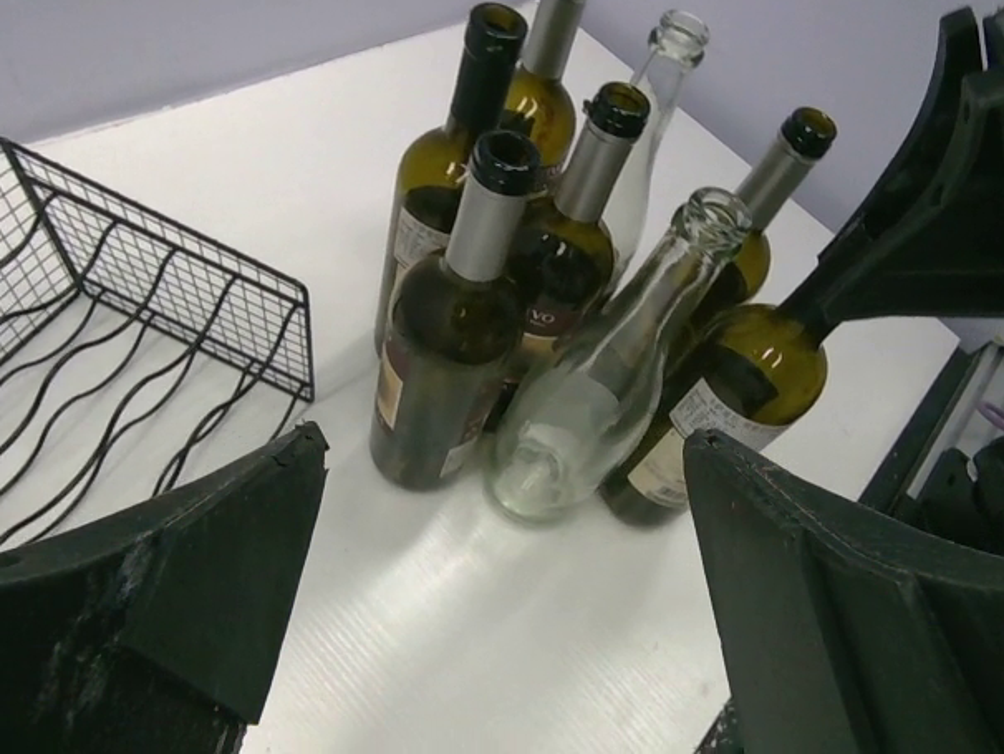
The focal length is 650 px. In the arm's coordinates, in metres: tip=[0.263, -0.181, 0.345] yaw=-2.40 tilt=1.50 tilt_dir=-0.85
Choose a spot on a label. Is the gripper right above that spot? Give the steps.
Label: pixel (656, 476)
Going straight down, the gripper lands at: (393, 689)
Gap right in the image ≈ 0.159 m
Gap up in the image ≈ 0.127 m
Image right, in the arm's axes = (cos(yaw), sin(yaw)) = (cos(-2.40), sin(-2.40)) = (-0.737, -0.675)
Image up, in the arm's axes = (-sin(yaw), cos(yaw)) = (0.675, -0.737)
Move = gap right × image right + gap up × image up = 0.159 × (-0.737, -0.675) + 0.127 × (0.675, -0.737) = (-0.031, -0.201) m
Target = tip + move = (0.263, -0.181) + (-0.031, -0.201) = (0.232, -0.382) m
Distance to move = √((-0.031)² + (-0.201)²) = 0.203 m
Lined up (within 0.02 m)? 0.203 ≥ 0.02, so no
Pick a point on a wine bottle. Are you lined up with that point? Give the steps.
Wine bottle: pixel (580, 413)
Going straight down, the gripper lands at: (393, 689)
Gap right in the image ≈ 0.078 m
Gap up in the image ≈ 0.122 m
Image right, in the arm's axes = (cos(yaw), sin(yaw)) = (cos(-2.40), sin(-2.40)) = (-0.737, -0.675)
Image up, in the arm's axes = (-sin(yaw), cos(yaw)) = (0.675, -0.737)
Move = gap right × image right + gap up × image up = 0.078 × (-0.737, -0.675) + 0.122 × (0.675, -0.737) = (0.025, -0.143) m
Target = tip + move = (0.263, -0.181) + (0.025, -0.143) = (0.288, -0.324) m
Distance to move = √(0.025² + (-0.143)²) = 0.145 m
Lined up (within 0.02 m)? 0.145 ≥ 0.02, so no
